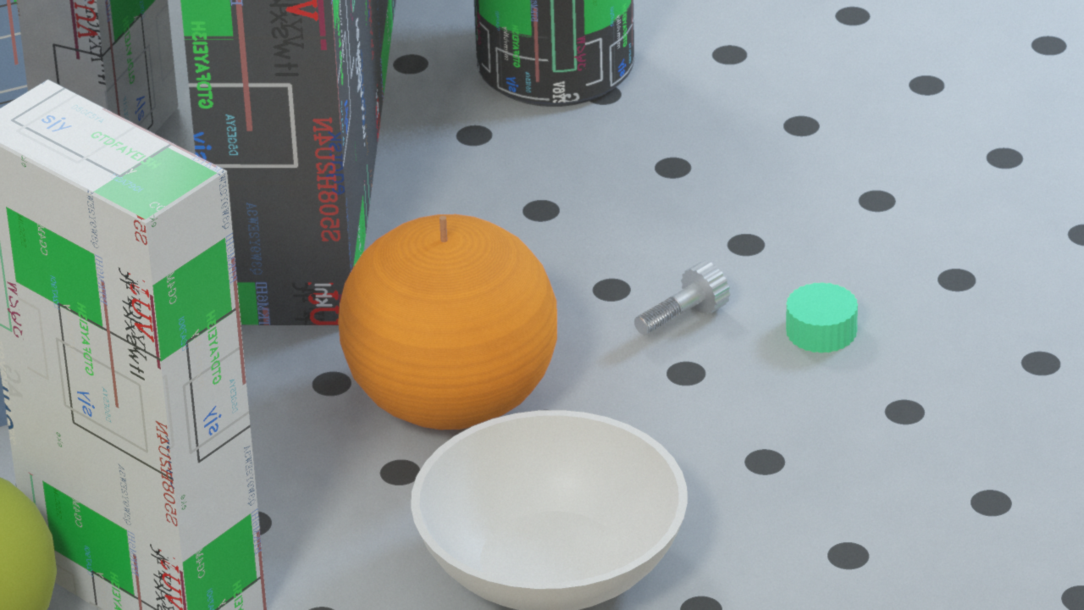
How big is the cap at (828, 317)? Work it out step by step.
True size ≈ 2.7 cm
Edge pixels: (786, 317), (857, 317)
Apparent size = 857 - 786 = 71 px
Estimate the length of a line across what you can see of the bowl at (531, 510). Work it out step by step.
True size ≈ 9.6 cm
Edge pixels: (412, 510), (684, 510)
Apparent size = 684 - 412 = 272 px
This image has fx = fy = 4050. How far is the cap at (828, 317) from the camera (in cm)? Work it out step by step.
Distance from the camera = focal length × true size / apparent size = 4050 × 2.7 / 71 = 154.0 cm
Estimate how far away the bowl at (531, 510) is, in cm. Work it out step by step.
Distance from the camera = focal length × true size / apparent size = 4050 × 9.6 / 272 = 142.9 cm
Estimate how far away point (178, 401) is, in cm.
133.8
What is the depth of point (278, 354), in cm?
154.4
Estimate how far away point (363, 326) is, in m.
1.47
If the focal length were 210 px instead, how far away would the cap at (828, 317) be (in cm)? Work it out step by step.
Distance from the camera = focal length × true size / apparent size = 210 × 2.7 / 71 = 8.0 cm
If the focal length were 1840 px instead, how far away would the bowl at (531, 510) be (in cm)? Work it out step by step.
Distance from the camera = focal length × true size / apparent size = 1840 × 9.6 / 272 = 64.9 cm
